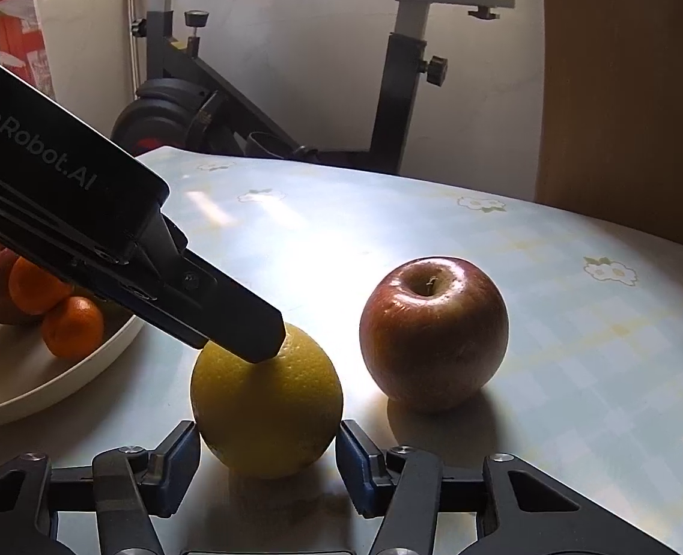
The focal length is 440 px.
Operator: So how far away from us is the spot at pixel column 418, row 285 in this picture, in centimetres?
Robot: 18.0 cm
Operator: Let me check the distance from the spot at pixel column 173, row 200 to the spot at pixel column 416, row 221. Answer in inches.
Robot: 9.3 in
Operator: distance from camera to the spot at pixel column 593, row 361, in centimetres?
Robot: 20.7 cm
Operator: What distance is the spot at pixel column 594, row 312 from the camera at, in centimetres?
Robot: 24.3 cm
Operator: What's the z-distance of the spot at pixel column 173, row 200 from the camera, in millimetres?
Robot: 418 mm
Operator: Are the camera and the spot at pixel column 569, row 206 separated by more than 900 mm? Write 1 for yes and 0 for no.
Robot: 0
